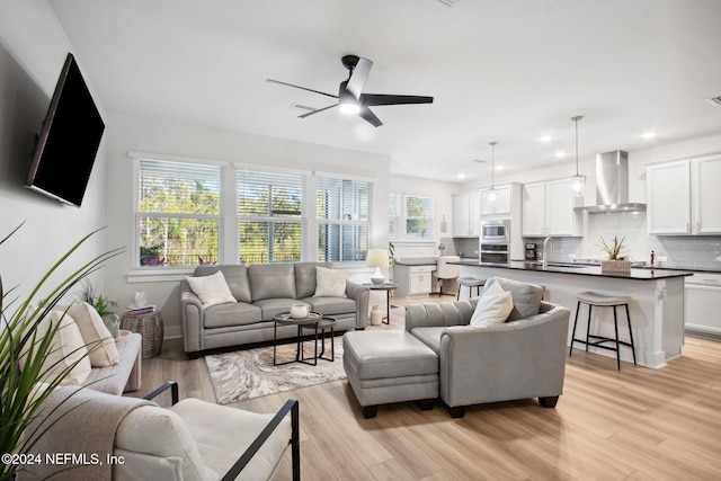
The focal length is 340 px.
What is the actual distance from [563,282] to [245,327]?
371cm

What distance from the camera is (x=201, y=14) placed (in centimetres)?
236

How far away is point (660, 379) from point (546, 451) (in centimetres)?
195

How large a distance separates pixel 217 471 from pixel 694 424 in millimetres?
3079

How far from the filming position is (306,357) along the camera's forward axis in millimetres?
3631

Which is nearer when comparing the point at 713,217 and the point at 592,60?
the point at 592,60

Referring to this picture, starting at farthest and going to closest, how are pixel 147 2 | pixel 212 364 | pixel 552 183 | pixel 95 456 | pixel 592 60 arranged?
pixel 552 183 → pixel 212 364 → pixel 592 60 → pixel 147 2 → pixel 95 456

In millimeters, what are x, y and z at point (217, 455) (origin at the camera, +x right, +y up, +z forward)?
(-561, -848, 1355)

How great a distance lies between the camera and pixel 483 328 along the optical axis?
2.44m

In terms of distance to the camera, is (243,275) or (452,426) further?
(243,275)

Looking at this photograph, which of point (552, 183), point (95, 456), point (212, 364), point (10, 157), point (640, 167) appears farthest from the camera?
point (552, 183)

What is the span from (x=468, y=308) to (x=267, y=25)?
2.85 meters

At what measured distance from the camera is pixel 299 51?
9.13 feet

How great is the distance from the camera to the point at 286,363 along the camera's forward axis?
11.4ft

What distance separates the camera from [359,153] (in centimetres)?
582

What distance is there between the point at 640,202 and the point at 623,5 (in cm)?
429

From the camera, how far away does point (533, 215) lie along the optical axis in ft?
22.2

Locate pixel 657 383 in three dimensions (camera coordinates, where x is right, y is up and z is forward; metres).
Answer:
(2.63, -1.27, 3.05)

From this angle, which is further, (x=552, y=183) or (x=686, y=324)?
(x=552, y=183)

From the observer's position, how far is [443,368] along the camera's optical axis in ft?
8.09

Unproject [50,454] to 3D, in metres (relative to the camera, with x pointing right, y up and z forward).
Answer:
(-0.86, -0.60, 0.96)

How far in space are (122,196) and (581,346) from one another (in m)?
5.71

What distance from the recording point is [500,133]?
4.73m
